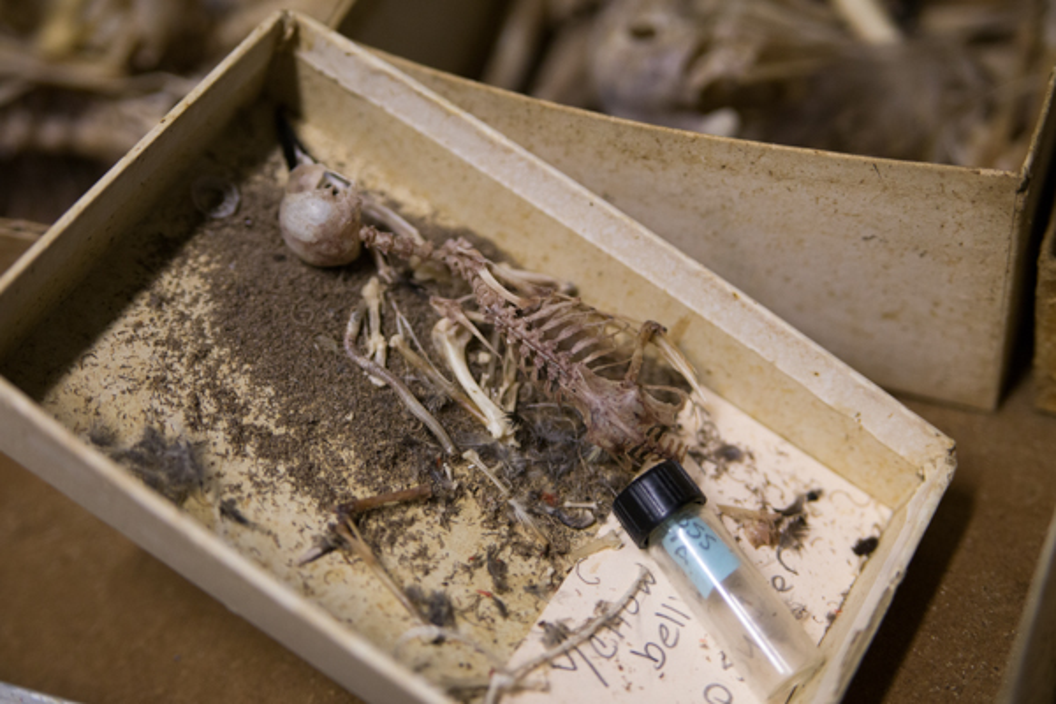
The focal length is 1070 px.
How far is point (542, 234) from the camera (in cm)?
22.1
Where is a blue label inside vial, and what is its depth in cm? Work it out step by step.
Position in the image: (699, 553)
Endpoints: (674, 521), (722, 579)
Apparent size = sqrt((722 - 674)^2 + (579 - 521)^2) = 75 px
Real size: about 1.3 cm
Distance = focal length * real size / apparent size = 1070 * 1.3 / 75 = 18.5 cm
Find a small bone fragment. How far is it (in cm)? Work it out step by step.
Position in the image: (393, 382)
Endpoints: (347, 328), (453, 453)
Apparent size = sqrt((453 - 347)^2 + (453 - 328)^2) = 164 px
Real size: about 3.1 cm
Distance = focal length * real size / apparent size = 1070 * 3.1 / 164 = 20.2 cm
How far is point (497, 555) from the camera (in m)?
0.192
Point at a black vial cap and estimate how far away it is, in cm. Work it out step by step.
Position in the image: (655, 498)
Endpoints: (622, 525), (687, 474)
Apparent size = sqrt((687 - 622)^2 + (525 - 474)^2) = 83 px
Real size: about 1.4 cm
Distance = focal length * real size / apparent size = 1070 * 1.4 / 83 = 18.0 cm
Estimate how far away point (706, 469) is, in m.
0.210
